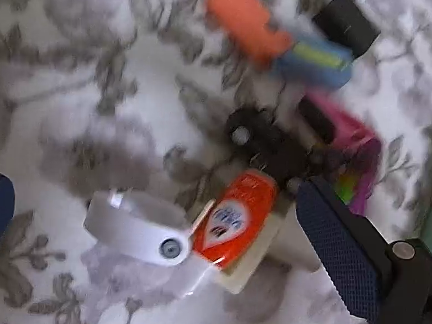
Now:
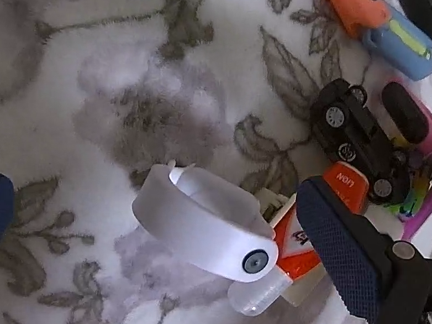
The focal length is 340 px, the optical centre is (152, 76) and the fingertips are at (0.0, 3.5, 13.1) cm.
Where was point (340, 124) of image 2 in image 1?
[245, 141]
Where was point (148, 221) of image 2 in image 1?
[99, 235]
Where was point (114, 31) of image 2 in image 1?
[60, 98]
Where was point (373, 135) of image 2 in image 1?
[281, 144]
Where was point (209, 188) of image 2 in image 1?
[146, 206]
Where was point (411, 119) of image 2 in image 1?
[321, 124]
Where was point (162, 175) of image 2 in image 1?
[104, 198]
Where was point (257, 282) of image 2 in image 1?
[182, 268]
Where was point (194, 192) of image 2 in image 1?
[134, 209]
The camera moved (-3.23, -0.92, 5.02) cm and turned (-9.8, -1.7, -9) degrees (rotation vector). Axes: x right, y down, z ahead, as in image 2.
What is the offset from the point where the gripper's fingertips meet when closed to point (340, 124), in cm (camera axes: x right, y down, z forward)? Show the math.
Same point in image 1: (245, 141)
Lens distortion: too large to triangulate
Depth ~ 14.5 cm
Right of the camera ~ 9.1 cm
Down from the camera ~ 2.3 cm
Offset = (right, down, depth) - fingertips = (9.1, 2.3, 14.5) - (0.0, 3.5, 13.1) = (9.1, -1.2, 1.4) cm
Between the fingers? no
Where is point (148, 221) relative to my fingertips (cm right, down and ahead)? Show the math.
Same point in image 1: (99, 235)
Lens distortion: too large to triangulate
Depth ~ 11.2 cm
Right of the camera ~ -0.1 cm
Down from the camera ~ 5.1 cm
Offset = (right, down, depth) - fingertips = (-0.1, 5.1, 11.2) - (0.0, 3.5, 13.1) = (-0.1, 1.6, -1.9) cm
Between the fingers? maybe
